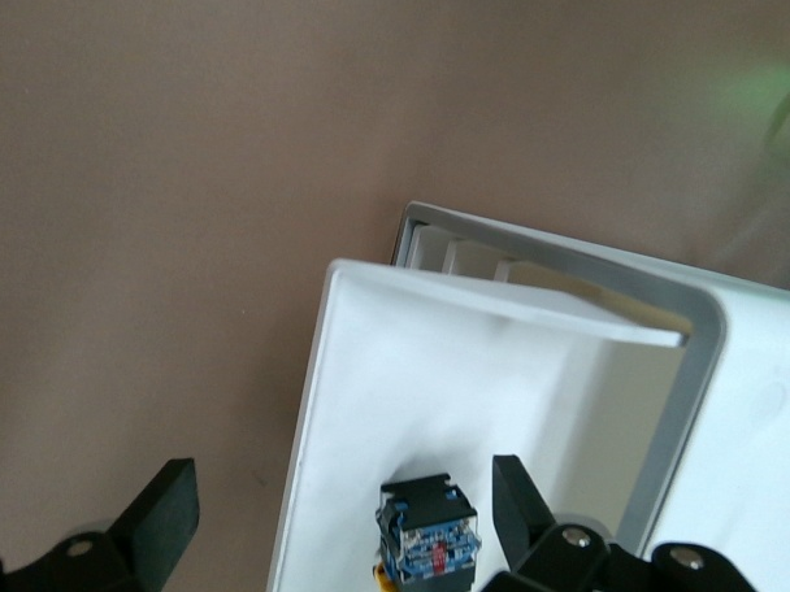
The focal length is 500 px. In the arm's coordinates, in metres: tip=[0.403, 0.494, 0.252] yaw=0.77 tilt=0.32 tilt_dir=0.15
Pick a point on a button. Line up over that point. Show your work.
Button: pixel (429, 531)
Spot straight below the gripper: (324, 408)
Gap right in the picture ≈ 0.036 m
Gap up in the picture ≈ -0.049 m
Picture right, in the arm's axes = (cos(yaw), sin(yaw)) = (cos(0.77), sin(0.77)) = (0.718, 0.696)
Picture up, in the arm's axes = (-sin(yaw), cos(yaw)) = (-0.696, 0.718)
Move = gap right × picture right + gap up × picture up = 0.036 × (0.718, 0.696) + (-0.049) × (-0.696, 0.718) = (0.060, -0.010) m
New position = tip + move = (0.403, 0.494) + (0.060, -0.010) = (0.463, 0.484) m
Length of the move = √(0.060² + (-0.010)²) = 0.061 m
Lined up to begin with (within 0.02 m)? 0.061 ≥ 0.02, so no
